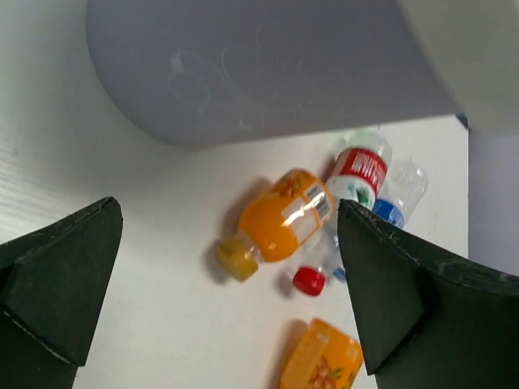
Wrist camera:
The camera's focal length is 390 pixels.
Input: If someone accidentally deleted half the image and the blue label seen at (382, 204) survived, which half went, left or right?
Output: left
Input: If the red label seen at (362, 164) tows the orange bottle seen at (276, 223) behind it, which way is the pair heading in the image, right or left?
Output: right
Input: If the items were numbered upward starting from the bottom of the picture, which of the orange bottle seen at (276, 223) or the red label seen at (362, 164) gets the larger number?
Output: the red label
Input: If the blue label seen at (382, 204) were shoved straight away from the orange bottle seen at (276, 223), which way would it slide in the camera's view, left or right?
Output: right
